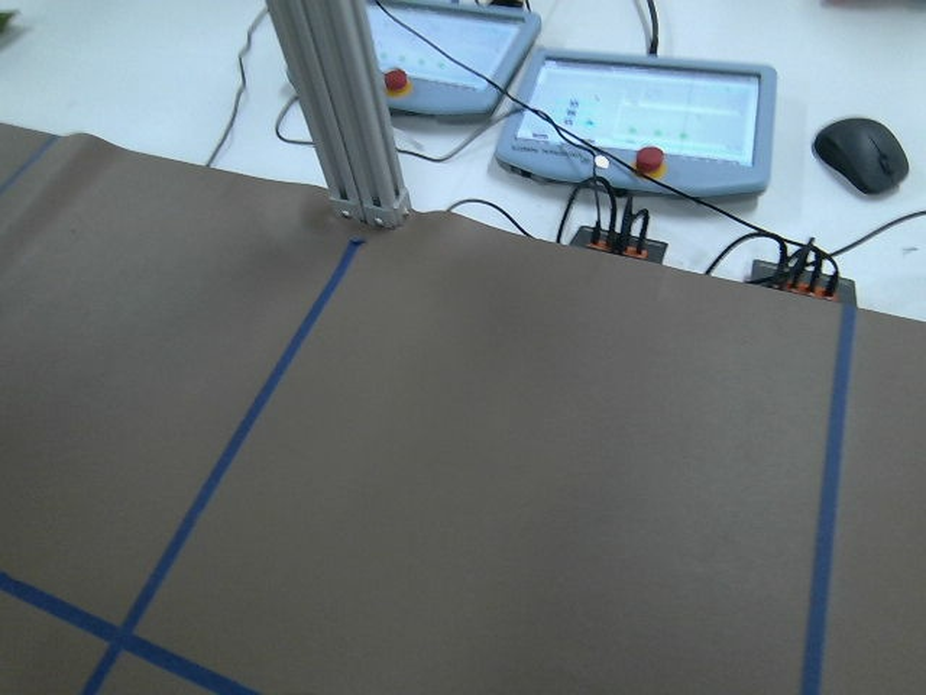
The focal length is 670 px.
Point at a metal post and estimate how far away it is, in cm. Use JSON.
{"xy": [326, 39], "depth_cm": 45.7}
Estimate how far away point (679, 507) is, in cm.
43.6
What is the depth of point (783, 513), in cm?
42.7
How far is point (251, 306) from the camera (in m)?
0.566
